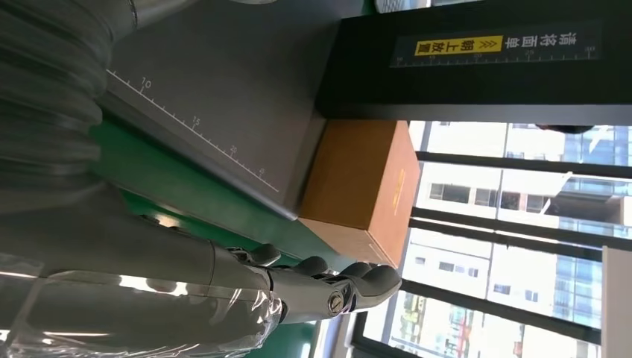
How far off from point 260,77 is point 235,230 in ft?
0.576

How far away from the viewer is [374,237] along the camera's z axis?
0.462 meters

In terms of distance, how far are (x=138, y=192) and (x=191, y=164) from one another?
0.048 meters

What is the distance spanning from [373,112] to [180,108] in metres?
0.248

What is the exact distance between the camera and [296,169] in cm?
41.9

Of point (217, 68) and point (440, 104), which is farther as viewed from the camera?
point (440, 104)

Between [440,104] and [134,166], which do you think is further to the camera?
[440,104]

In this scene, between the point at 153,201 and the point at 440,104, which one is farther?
the point at 440,104

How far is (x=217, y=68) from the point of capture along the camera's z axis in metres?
0.278

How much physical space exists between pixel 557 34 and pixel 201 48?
362 mm

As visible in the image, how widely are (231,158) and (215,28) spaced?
0.374 feet

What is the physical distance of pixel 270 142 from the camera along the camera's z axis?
0.360 metres

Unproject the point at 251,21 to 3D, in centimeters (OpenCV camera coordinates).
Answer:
(-6.1, -15.6, 30.7)

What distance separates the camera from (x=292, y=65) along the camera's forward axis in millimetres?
378

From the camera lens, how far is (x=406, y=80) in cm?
39.1

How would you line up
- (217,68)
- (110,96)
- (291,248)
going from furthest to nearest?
(291,248) → (217,68) → (110,96)

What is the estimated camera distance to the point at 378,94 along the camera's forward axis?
399mm

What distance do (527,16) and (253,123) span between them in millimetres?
330

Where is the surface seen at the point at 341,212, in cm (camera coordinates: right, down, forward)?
(3.7, 4.2, 45.1)

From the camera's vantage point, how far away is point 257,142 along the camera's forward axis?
339mm

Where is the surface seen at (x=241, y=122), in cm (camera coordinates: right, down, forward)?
(-7.2, -5.9, 31.4)

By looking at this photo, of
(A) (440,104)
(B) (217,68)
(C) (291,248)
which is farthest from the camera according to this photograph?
(C) (291,248)

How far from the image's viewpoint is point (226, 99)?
0.955ft
